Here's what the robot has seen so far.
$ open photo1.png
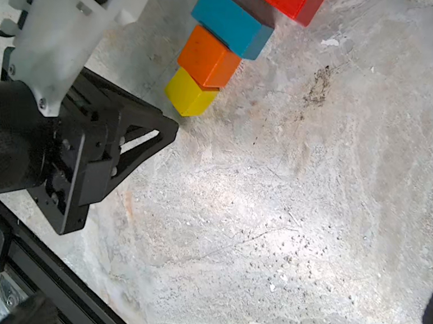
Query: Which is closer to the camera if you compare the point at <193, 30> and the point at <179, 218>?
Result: The point at <193, 30>
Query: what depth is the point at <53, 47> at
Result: 7.7 inches
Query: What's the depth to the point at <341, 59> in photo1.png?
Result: 9.3 inches
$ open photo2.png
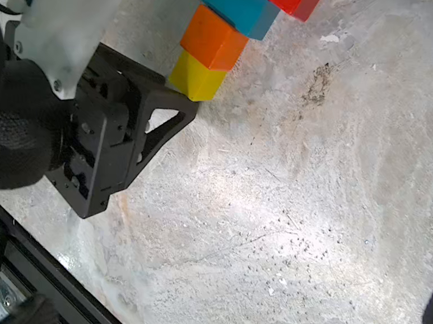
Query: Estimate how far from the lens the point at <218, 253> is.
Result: 11.2 inches
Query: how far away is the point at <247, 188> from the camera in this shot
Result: 10.5 inches
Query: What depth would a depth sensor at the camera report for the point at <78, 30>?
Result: 7.3 inches
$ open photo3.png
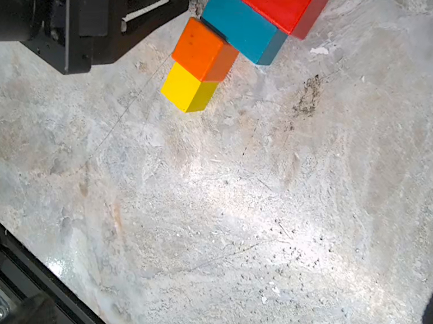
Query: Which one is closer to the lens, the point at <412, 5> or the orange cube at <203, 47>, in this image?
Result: The point at <412, 5>
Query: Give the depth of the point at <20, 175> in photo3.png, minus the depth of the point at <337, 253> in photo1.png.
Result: 4.8 inches
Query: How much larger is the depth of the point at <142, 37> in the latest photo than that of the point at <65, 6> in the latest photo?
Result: 2.1 inches
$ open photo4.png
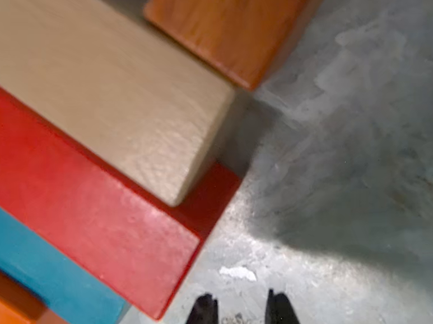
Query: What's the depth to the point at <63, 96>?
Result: 3.1 inches
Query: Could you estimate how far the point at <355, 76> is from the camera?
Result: 3.4 inches
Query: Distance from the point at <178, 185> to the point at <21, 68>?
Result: 1.6 inches
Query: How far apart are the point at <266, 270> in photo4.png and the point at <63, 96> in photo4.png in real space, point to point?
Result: 2.8 inches
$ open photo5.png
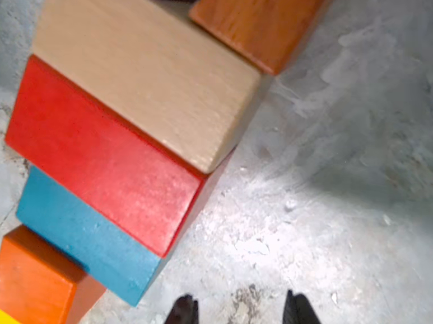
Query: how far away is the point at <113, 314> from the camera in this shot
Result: 6.1 inches
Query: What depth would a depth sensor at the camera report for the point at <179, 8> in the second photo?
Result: 10.7 inches
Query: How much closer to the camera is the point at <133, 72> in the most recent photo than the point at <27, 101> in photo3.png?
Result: 10.4 inches
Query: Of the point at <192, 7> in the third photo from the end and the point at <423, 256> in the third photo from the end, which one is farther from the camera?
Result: The point at <192, 7> in the third photo from the end
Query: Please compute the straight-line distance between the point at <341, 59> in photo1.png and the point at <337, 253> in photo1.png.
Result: 4.7 inches
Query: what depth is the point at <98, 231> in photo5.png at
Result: 4.5 inches
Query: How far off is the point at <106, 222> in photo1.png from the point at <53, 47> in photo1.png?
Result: 7.2 inches
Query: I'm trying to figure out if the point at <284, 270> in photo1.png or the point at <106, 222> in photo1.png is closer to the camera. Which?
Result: The point at <284, 270> in photo1.png
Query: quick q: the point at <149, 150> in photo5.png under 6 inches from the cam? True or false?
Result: True
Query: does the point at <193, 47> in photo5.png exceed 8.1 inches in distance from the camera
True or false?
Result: False
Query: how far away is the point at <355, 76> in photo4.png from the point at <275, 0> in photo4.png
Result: 1.3 inches
